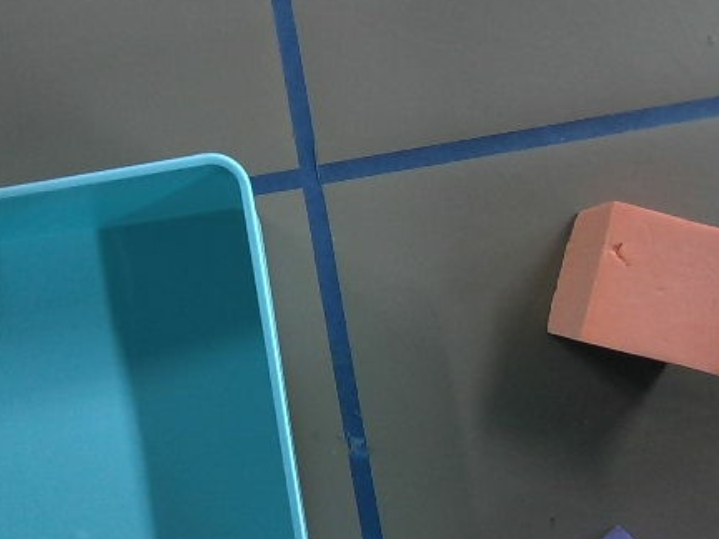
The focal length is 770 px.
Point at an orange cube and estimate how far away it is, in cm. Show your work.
Position in the image: (651, 286)
Edges: (635, 353), (669, 215)
Size in pixels = √((669 − 635)² + (353 − 215)²) = 142 px
Actual size ≈ 5.9 cm
Depth = focal length × actual size ÷ size in pixels = 770 × 5.9 ÷ 142 = 32.0 cm
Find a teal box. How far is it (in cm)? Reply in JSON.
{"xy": [47, 454], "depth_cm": 38.1}
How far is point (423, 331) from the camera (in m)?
0.381
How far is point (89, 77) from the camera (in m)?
0.384
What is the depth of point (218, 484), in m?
0.380
